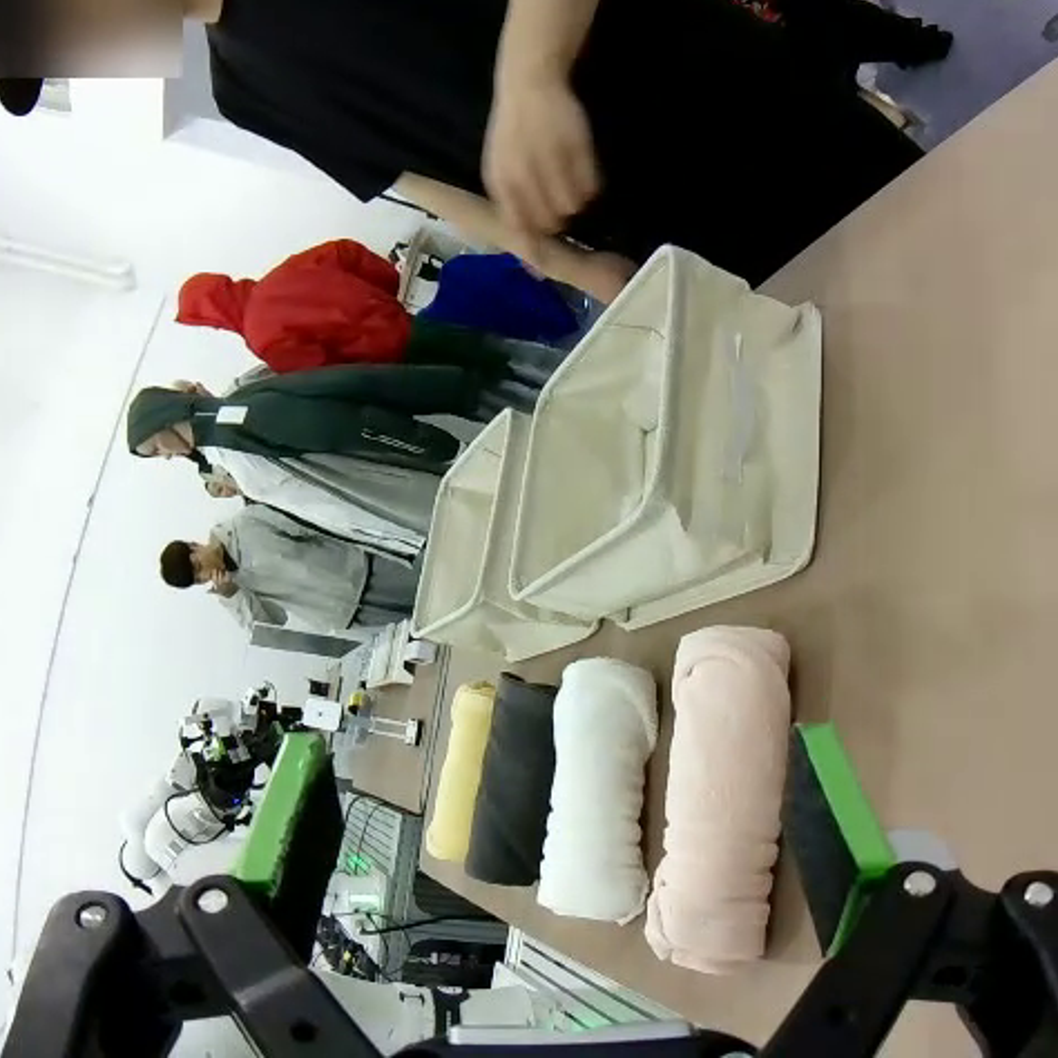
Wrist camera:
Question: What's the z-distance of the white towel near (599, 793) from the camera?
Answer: 61 centimetres

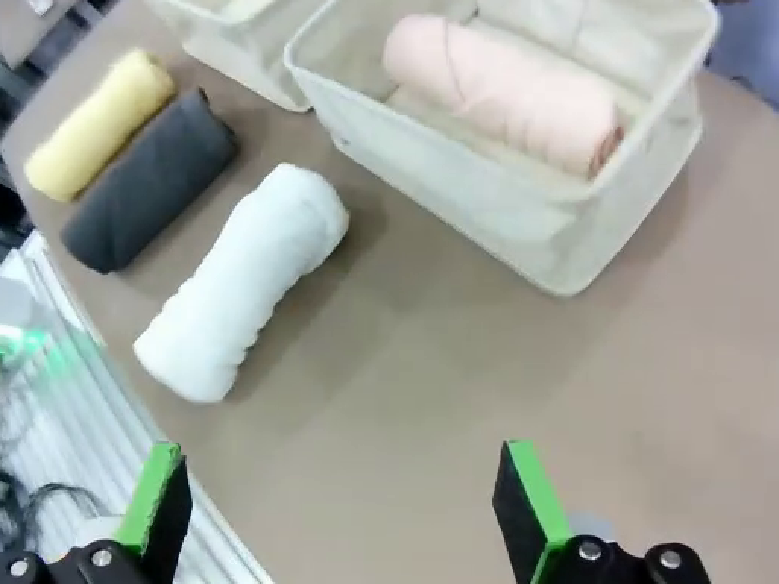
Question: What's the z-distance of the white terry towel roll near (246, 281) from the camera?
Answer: 42 centimetres

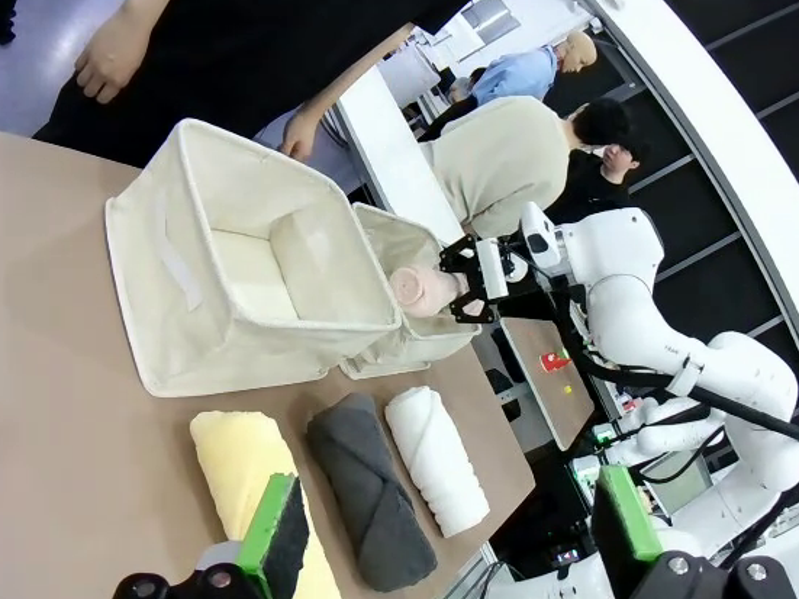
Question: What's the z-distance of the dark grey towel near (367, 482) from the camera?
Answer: 52 centimetres

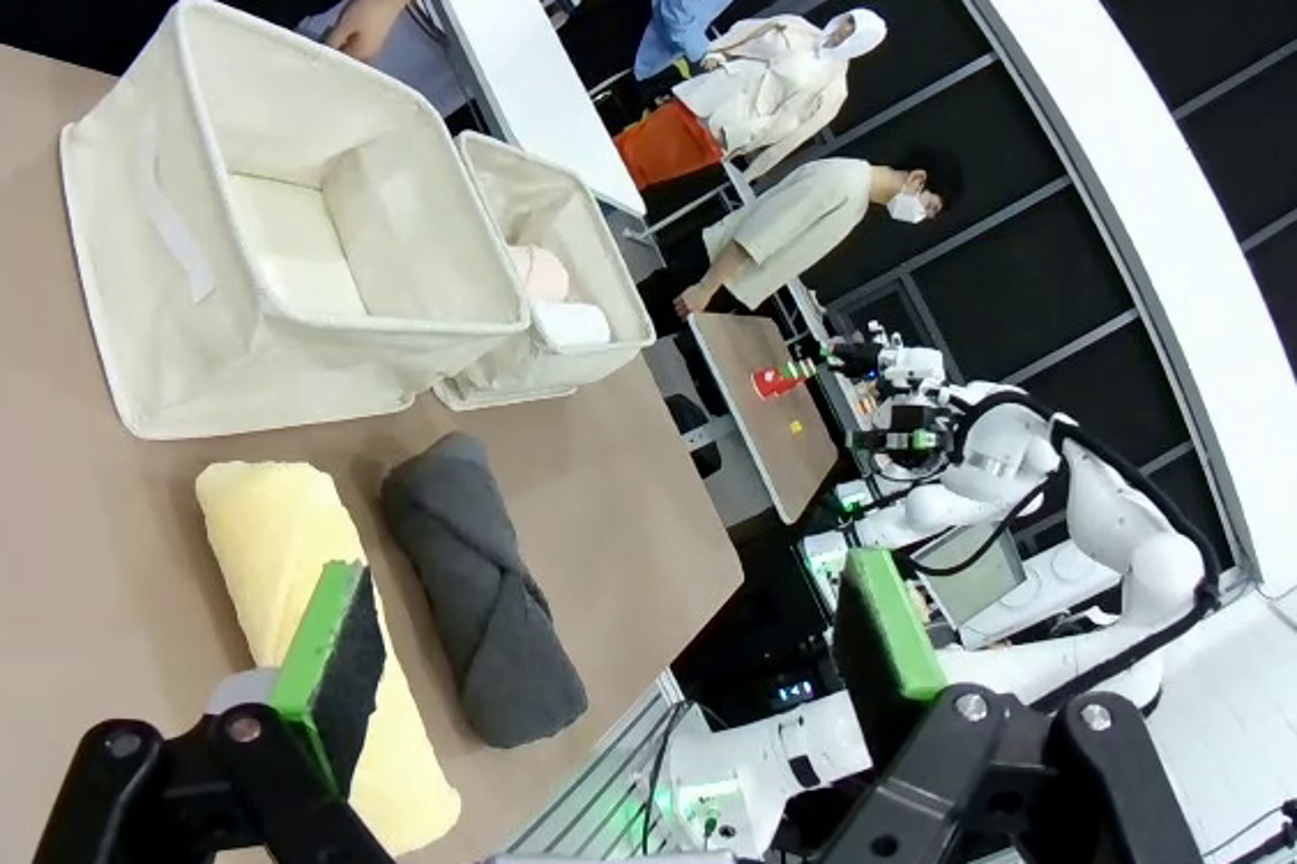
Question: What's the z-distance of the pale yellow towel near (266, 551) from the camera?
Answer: 39 centimetres

